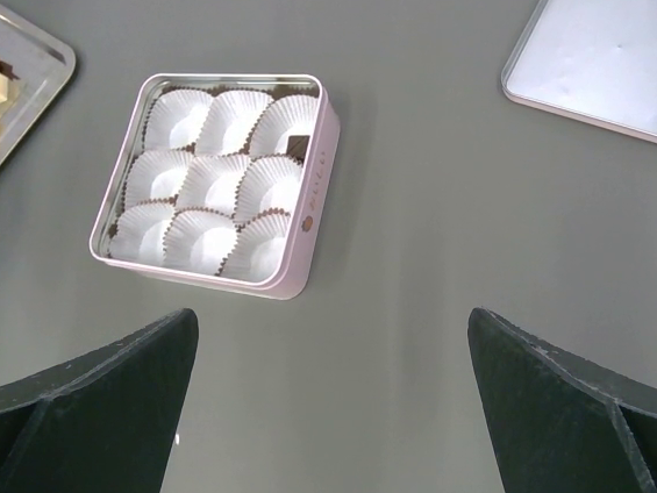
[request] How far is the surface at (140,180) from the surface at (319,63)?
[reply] 8.1in
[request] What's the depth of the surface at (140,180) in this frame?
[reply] 16.9in
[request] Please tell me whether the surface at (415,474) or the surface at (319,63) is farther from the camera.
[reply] the surface at (319,63)
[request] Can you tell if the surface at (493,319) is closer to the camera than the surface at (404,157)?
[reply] yes
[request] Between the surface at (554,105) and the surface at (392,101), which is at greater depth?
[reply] the surface at (392,101)
